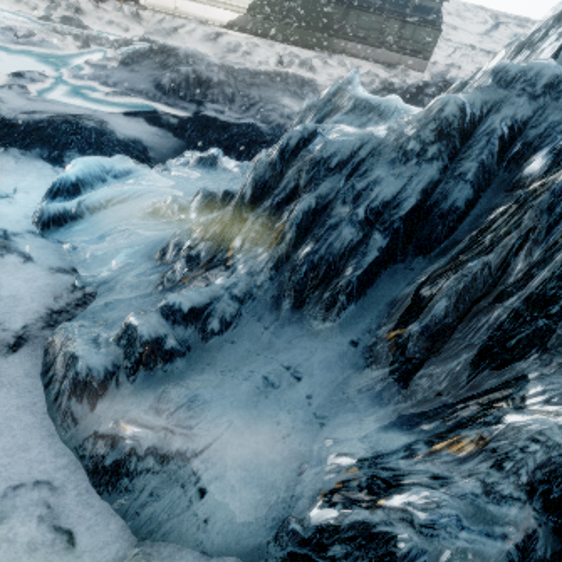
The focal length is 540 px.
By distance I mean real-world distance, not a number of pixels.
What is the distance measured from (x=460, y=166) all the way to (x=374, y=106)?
171 inches

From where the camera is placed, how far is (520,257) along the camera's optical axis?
4591mm

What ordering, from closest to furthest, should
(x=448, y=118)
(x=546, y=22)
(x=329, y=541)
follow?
(x=329, y=541) < (x=448, y=118) < (x=546, y=22)

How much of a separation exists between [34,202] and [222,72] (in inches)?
496

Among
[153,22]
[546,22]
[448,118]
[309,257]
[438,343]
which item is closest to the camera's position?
[438,343]

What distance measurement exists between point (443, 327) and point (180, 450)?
2.51 meters

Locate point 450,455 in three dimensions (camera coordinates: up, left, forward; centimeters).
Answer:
(-120, -112, 385)

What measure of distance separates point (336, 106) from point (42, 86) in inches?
451

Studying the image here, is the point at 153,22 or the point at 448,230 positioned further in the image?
the point at 153,22

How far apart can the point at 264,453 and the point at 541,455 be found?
208 centimetres

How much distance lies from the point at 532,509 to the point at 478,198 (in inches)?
125

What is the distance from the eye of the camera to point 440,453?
3903 millimetres

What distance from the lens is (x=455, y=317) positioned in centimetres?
478

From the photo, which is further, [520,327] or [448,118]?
[448,118]

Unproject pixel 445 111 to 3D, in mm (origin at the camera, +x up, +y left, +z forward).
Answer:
(1694, -1595, 5915)

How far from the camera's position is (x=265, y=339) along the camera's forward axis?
17.9 feet

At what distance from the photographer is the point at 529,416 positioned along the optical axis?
368 centimetres

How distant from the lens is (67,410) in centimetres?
532

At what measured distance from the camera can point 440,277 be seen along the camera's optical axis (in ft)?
17.0

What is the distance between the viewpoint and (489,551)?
3.36m

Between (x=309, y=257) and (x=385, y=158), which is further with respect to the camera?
(x=385, y=158)

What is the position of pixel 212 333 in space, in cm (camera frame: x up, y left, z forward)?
(-55, 74, 553)

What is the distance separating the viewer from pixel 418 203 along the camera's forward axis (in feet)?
18.5
